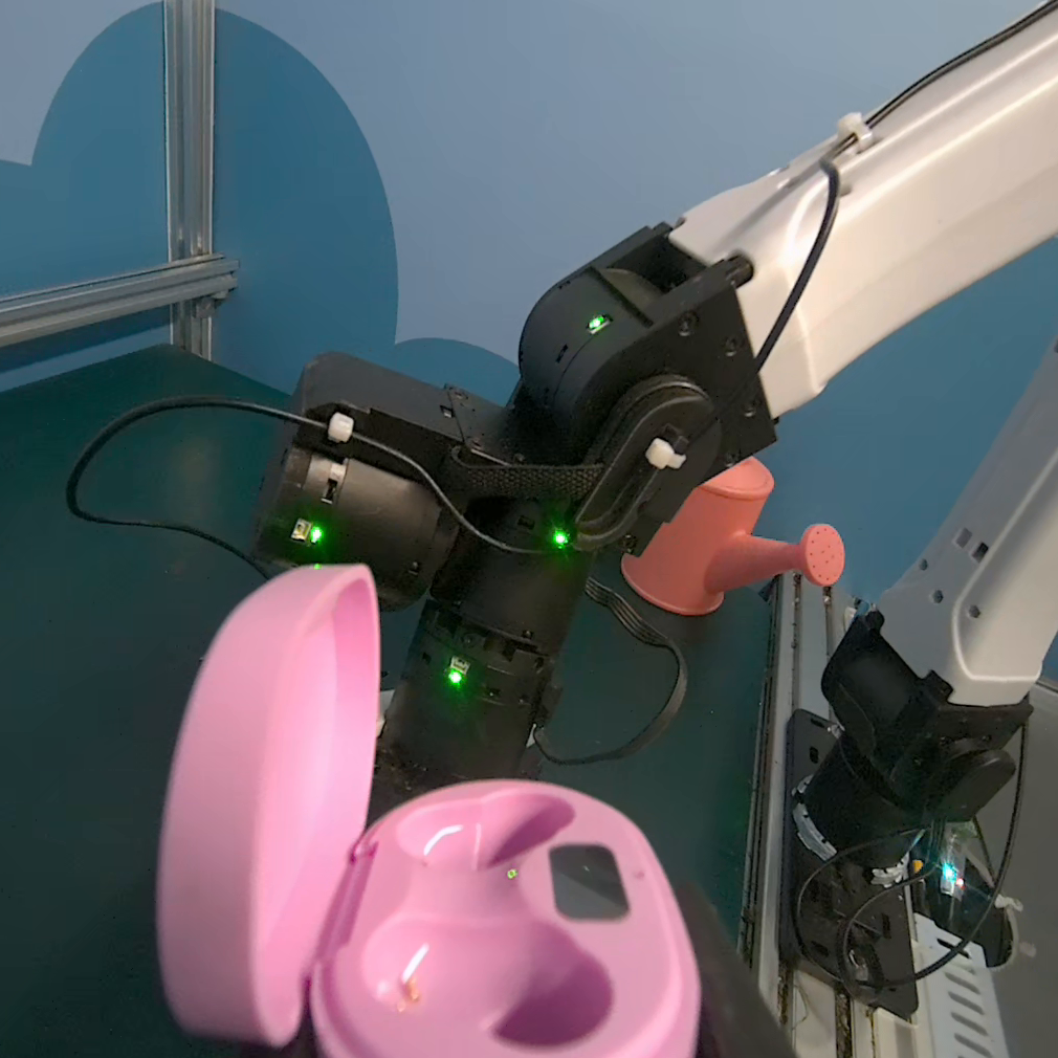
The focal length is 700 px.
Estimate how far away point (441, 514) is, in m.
0.233
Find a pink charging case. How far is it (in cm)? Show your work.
Location: (477, 939)
Endpoints: (162, 827), (635, 827)
Size in pixels = 635 - 162 = 473 px
Real size ~ 5.2 cm
Distance = focal length * real size / size in pixels = 700 * 5.2 / 473 = 7.7 cm
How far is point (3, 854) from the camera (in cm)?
32.5
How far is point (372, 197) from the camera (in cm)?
67.7
